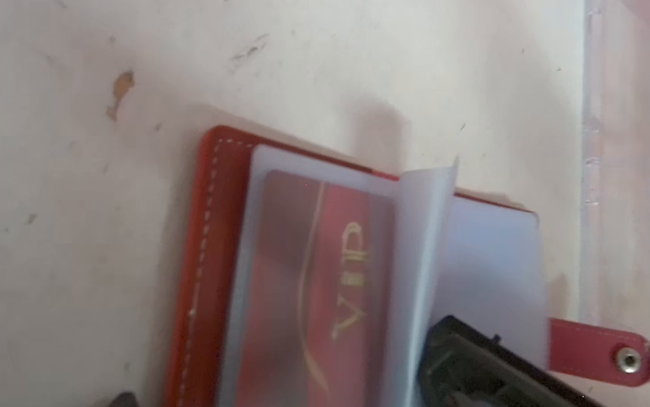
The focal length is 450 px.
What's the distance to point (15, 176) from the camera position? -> 8.2 cm.
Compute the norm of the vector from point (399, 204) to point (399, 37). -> 5.5 cm.
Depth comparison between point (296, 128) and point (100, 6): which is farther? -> Point (296, 128).
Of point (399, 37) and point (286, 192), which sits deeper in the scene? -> Point (399, 37).
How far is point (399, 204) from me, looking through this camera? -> 13.6 cm.
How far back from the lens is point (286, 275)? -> 11.3 cm.
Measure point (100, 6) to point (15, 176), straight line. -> 3.7 cm.
